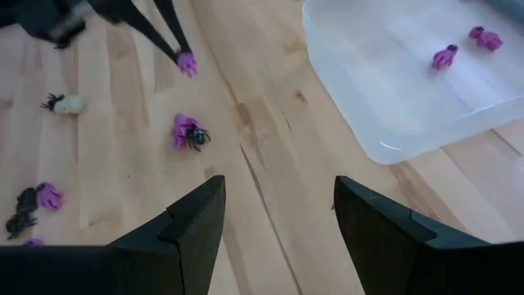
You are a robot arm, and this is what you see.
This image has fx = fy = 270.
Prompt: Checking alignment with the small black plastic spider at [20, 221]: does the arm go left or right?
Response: Looks like left.

